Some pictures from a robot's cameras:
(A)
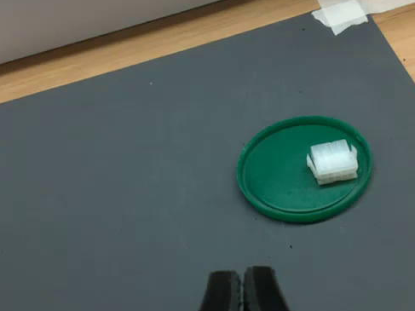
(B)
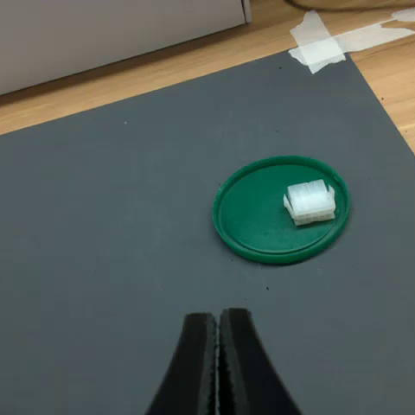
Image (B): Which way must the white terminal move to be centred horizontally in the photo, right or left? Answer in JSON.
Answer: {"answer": "left"}
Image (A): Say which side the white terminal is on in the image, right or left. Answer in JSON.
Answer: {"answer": "right"}
